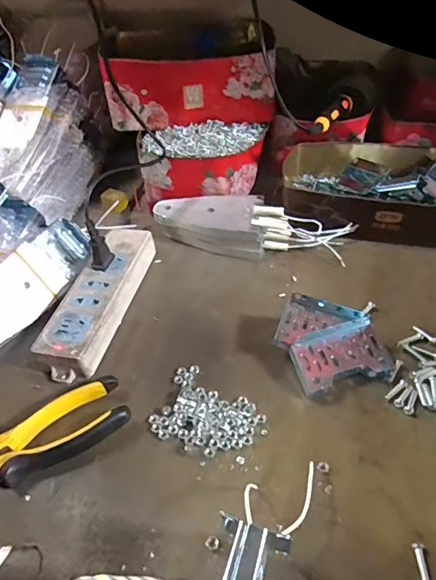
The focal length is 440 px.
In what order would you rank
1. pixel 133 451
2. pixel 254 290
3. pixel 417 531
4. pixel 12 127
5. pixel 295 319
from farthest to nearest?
pixel 12 127
pixel 254 290
pixel 295 319
pixel 133 451
pixel 417 531

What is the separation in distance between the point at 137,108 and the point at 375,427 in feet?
1.470

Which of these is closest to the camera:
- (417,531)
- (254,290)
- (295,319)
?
(417,531)

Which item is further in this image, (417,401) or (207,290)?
(207,290)

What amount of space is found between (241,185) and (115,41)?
0.908 ft

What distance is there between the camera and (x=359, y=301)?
17.17 inches

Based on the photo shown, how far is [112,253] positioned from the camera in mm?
469

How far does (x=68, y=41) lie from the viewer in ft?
1.877

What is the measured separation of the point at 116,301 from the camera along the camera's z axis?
1.409 feet

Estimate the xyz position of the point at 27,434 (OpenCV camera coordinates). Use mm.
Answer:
(-152, 115, 350)

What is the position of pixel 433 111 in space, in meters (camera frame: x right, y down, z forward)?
(0.277, -0.229, 0.565)

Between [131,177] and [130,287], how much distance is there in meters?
0.267

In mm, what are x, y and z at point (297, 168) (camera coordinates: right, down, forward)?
(103, -159, 574)

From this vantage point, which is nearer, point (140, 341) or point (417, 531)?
point (417, 531)

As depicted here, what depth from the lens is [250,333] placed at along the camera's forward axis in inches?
16.66

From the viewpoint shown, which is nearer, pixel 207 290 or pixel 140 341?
pixel 140 341

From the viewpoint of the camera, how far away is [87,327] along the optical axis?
0.402 meters

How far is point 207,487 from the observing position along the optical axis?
1.060 ft

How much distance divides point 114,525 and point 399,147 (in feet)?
1.673

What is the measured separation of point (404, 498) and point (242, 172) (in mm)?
369

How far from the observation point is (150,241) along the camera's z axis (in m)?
0.493

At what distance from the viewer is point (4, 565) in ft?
0.969

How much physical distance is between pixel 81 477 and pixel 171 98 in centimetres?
43.8
